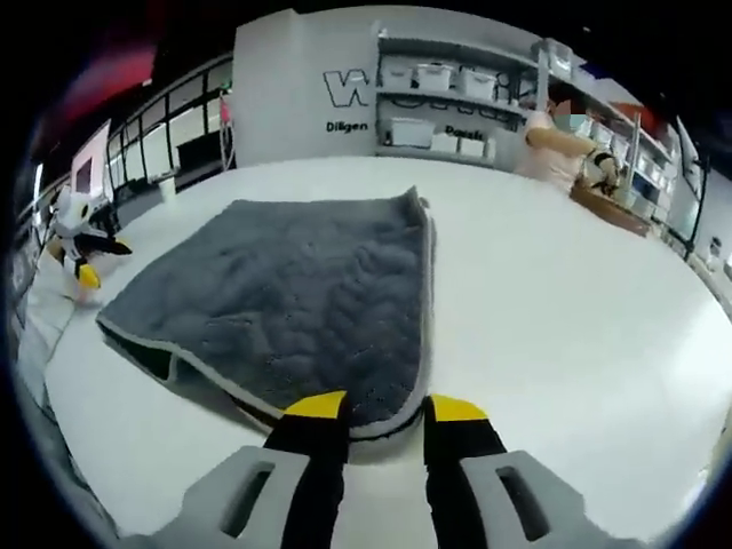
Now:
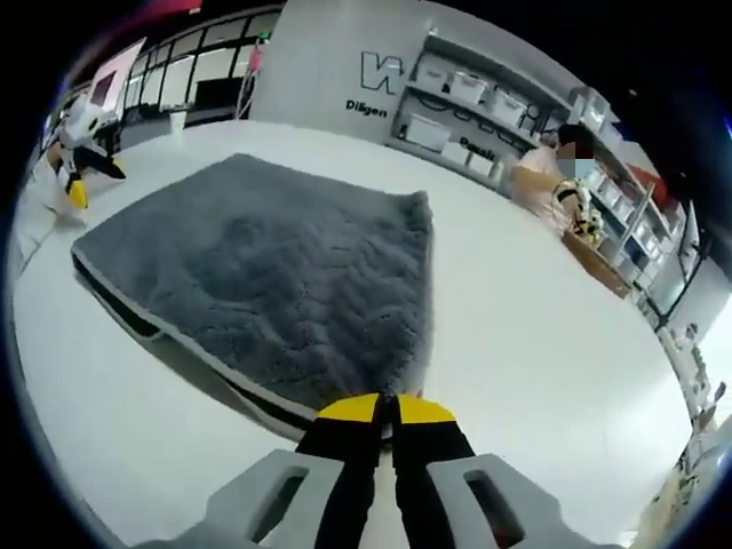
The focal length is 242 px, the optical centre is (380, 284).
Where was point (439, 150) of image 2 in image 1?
[428, 145]
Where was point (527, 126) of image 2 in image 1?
[503, 96]
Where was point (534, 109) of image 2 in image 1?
[504, 77]
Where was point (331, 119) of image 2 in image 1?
[315, 145]
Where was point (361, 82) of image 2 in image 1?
[333, 103]
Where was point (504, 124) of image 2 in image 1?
[481, 100]
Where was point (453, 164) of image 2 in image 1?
[444, 154]
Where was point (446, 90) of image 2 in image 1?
[415, 86]
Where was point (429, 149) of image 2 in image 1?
[418, 147]
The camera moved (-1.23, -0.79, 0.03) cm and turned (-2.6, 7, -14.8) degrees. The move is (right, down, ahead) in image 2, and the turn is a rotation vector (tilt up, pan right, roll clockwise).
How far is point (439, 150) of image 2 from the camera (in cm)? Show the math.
In image 1: (428, 145)
Lens distortion: too large to triangulate
Depth by eye: about 202.3 cm
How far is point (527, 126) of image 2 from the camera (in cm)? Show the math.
In image 1: (503, 96)
Lens distortion: too large to triangulate
Depth by eye: about 192.7 cm
